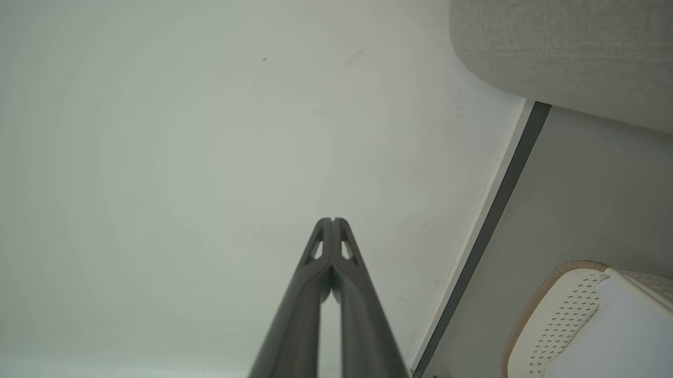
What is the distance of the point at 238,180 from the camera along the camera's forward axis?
1.885 ft

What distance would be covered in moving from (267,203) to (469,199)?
1.606ft

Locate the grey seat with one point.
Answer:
(568, 46)

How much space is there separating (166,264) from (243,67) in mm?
527

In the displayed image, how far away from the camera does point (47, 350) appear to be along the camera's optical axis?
0.80 metres

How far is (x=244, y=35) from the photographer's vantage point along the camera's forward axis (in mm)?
444

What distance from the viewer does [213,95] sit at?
1.598 ft

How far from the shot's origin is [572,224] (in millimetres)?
470

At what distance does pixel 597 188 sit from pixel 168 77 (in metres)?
0.79

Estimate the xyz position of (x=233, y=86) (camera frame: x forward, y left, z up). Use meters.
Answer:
(0.482, 0.184, 0.231)

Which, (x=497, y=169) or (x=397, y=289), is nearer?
(x=497, y=169)

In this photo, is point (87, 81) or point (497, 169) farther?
point (497, 169)

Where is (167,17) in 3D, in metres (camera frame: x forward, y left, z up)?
(0.422, 0.277, 0.325)

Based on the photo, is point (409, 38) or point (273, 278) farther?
point (273, 278)

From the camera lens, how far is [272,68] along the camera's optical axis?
471mm

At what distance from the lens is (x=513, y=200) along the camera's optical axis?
24.29 inches

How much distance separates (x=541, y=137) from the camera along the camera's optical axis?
1.789 ft

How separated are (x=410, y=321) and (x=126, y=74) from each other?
951 mm

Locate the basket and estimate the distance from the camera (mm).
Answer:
(557, 309), 370 mm

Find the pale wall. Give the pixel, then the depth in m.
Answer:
[184,157], 0.541 m
